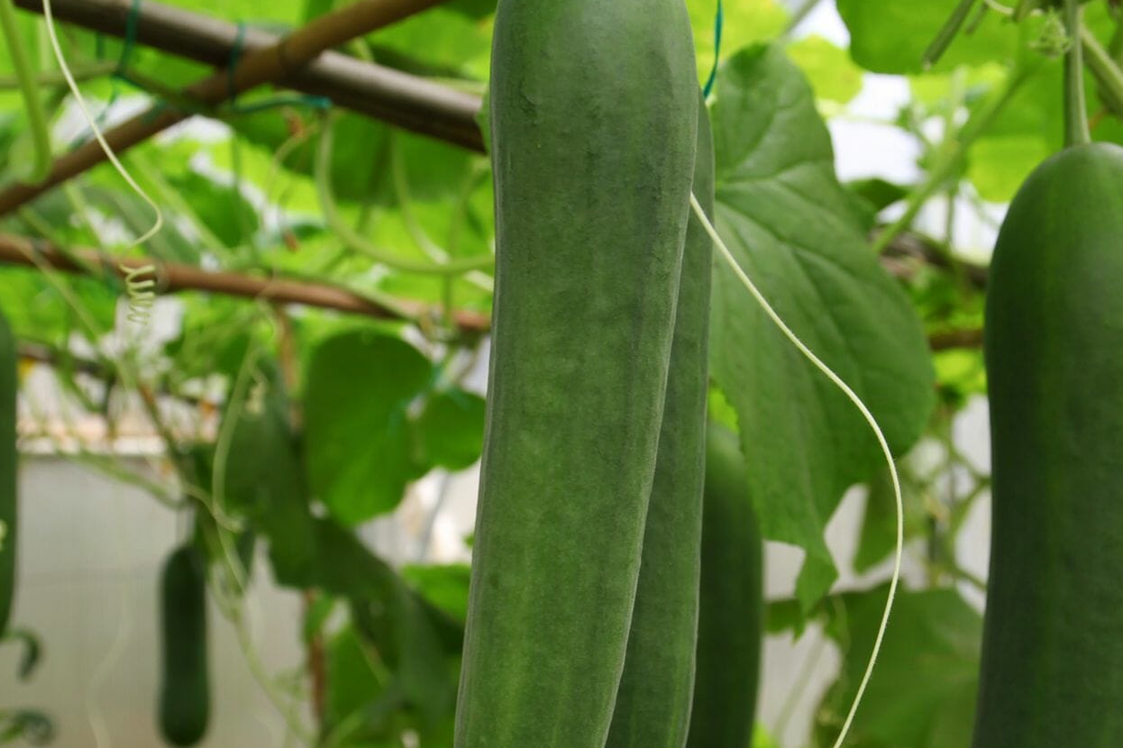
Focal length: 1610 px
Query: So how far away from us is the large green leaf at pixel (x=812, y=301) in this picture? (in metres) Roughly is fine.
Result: The camera is 0.53 meters from the large green leaf at pixel (x=812, y=301).
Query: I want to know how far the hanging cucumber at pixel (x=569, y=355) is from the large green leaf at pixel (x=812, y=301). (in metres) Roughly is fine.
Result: About 0.24 meters.
